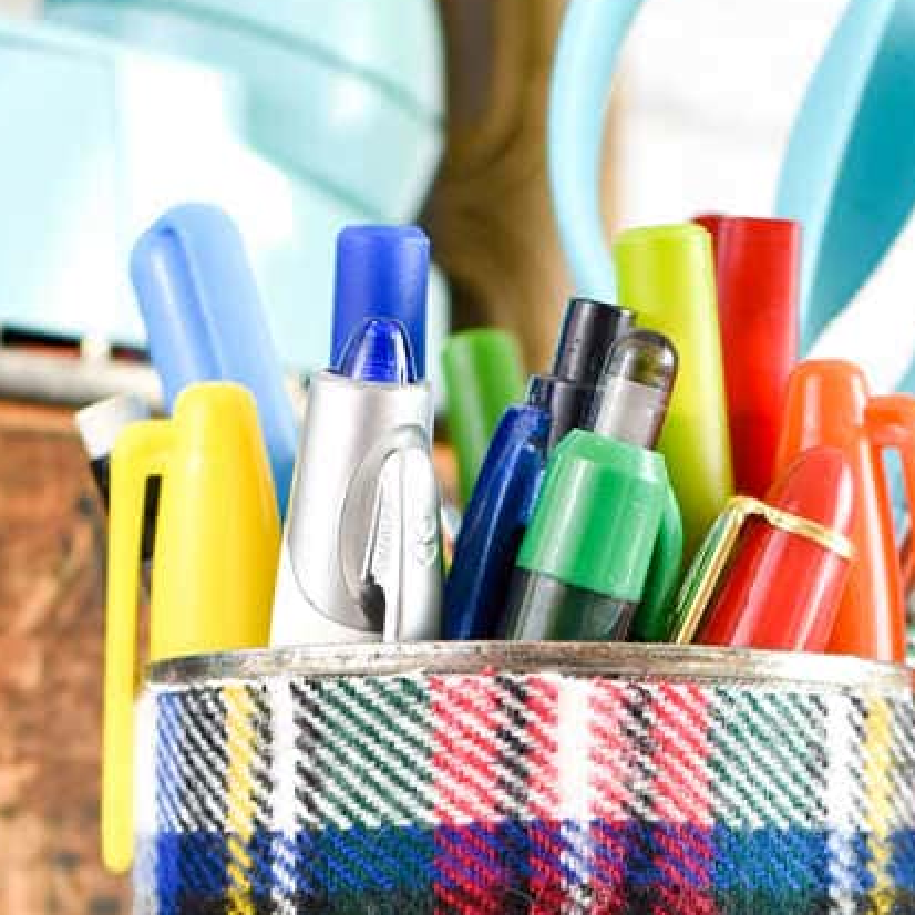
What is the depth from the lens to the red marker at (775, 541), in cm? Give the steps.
Opposite edges: (812, 447), (812, 654)
Physical span across the view ≈ 2.4 cm
Apparent span = 654 - 447 = 207 px
Focal length ≈ 2600 px
Depth = focal length × physical span / apparent span = 2600 × 2.4 / 207 = 30.1 cm
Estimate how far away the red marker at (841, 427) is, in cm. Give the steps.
Opposite edges: (810, 359), (866, 659)
Physical span across the view ≈ 3.6 cm
Apparent span = √((866 - 810)² + (659 - 359)²) = 305 px
Depth = focal length × physical span / apparent span = 2600 × 3.6 / 305 = 30.7 cm
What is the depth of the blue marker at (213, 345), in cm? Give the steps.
Opposite edges: (189, 205), (286, 512)
Physical span across the view ≈ 3.8 cm
Apparent span = √((286 - 189)² + (512 - 205)²) = 322 px
Depth = focal length × physical span / apparent span = 2600 × 3.8 / 322 = 30.7 cm
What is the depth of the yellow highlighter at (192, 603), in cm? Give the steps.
Opposite edges: (137, 421), (128, 870)
Physical span across the view ≈ 5.2 cm
Apparent span = √((137 - 128)² + (870 - 421)²) = 449 px
Depth = focal length × physical span / apparent span = 2600 × 5.2 / 449 = 30.1 cm
